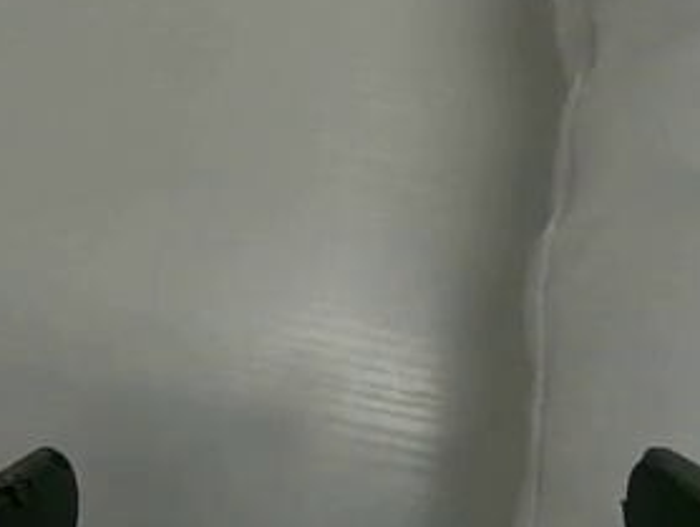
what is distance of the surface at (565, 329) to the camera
Approximately 25.4 centimeters
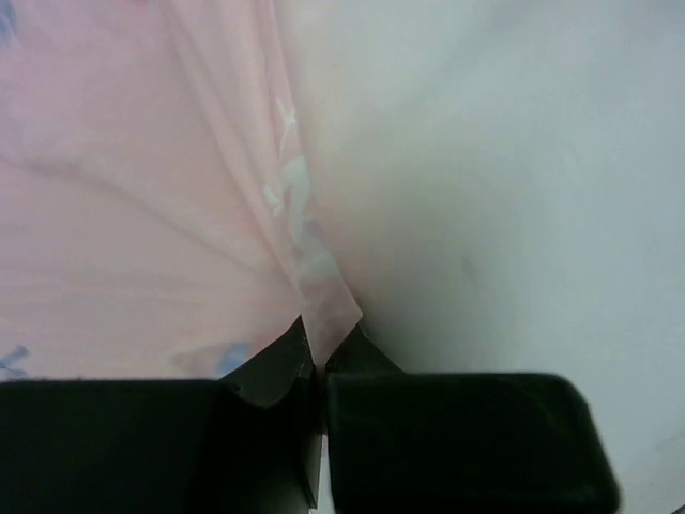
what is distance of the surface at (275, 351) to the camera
Approximately 9.5 centimeters
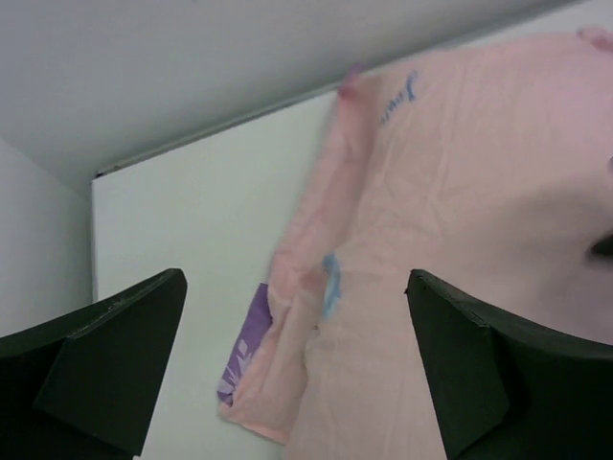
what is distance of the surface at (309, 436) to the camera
Approximately 42.0 centimeters
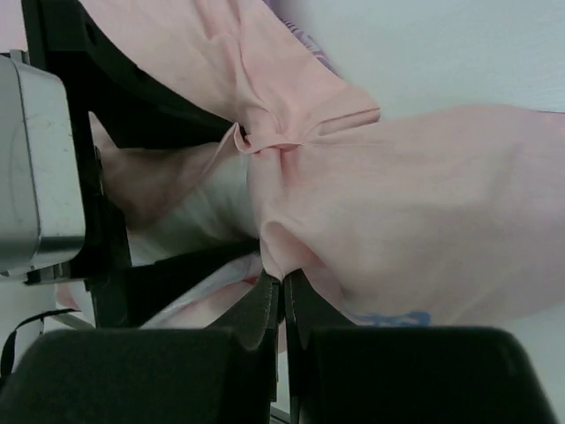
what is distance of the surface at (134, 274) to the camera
Approximately 13.4 centimeters
